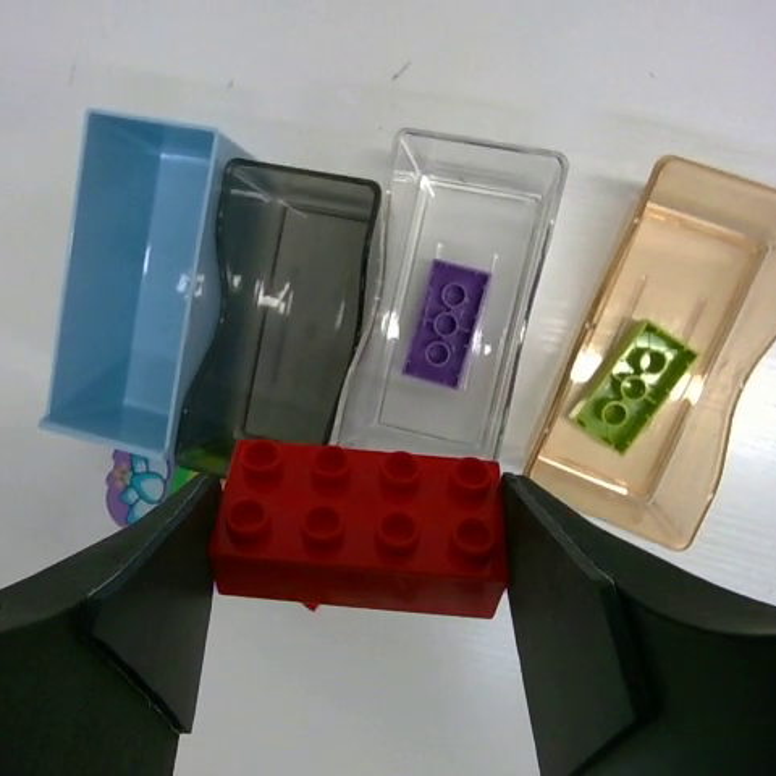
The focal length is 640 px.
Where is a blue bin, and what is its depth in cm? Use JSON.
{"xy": [143, 282], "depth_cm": 39.3}
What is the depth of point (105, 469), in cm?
41.3
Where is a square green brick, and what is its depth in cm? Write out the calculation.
Pixel: (649, 362)
Opposite edges: (594, 436), (669, 335)
Apparent size = sqrt((669 - 594)^2 + (436 - 335)^2) = 126 px
True size: about 6.3 cm
Distance = focal length * true size / apparent size = 640 * 6.3 / 126 = 32.0 cm
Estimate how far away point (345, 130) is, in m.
0.36
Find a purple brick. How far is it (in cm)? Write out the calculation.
Pixel: (455, 291)
Opposite edges: (430, 380), (461, 267)
Apparent size = sqrt((461 - 430)^2 + (380 - 267)^2) = 117 px
True size: about 6.2 cm
Distance = focal length * true size / apparent size = 640 * 6.2 / 117 = 33.9 cm
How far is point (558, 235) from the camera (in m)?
0.35
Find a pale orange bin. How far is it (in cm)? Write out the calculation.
Pixel: (721, 257)
Opposite edges: (603, 518), (756, 183)
Apparent size = sqrt((756 - 603)^2 + (518 - 183)^2) = 368 px
True size: about 18.3 cm
Distance = focal length * true size / apparent size = 640 * 18.3 / 368 = 31.8 cm
